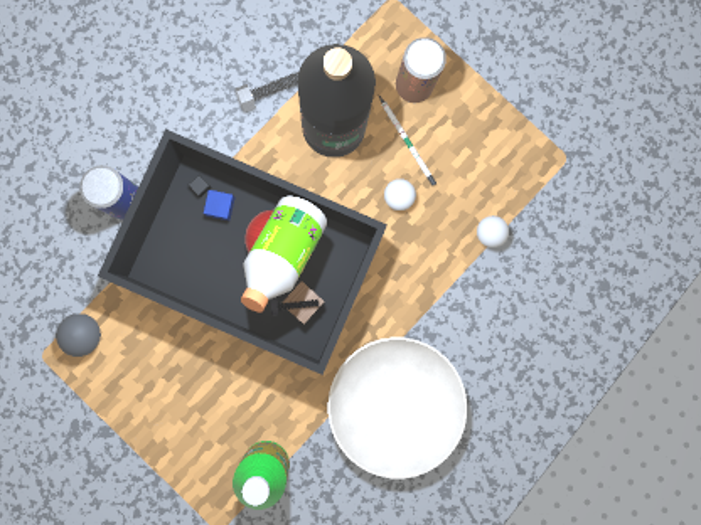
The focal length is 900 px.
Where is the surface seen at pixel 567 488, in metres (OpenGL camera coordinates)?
(0.457, -0.478, -1.924)

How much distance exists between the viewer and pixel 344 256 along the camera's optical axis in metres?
1.22

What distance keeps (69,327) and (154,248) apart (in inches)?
5.99

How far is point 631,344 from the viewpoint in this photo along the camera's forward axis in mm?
1226

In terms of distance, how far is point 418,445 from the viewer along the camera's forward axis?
47.18 inches

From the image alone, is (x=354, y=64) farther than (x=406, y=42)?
No

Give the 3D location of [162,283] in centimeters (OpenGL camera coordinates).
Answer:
(-25.4, -2.8, -120.8)

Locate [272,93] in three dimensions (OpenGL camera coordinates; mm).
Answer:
(-107, 232, -1217)

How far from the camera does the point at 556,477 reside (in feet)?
6.32

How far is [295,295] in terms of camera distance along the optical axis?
1173 mm

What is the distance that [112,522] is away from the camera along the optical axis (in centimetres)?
118.9

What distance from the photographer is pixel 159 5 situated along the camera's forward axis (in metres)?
1.24

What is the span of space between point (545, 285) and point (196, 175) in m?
0.50

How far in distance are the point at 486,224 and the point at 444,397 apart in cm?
23.7

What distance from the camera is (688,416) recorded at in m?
1.94

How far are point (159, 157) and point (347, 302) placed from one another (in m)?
0.29

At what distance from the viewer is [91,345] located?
3.811ft

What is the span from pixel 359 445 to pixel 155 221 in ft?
1.33

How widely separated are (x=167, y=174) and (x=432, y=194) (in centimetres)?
35.8
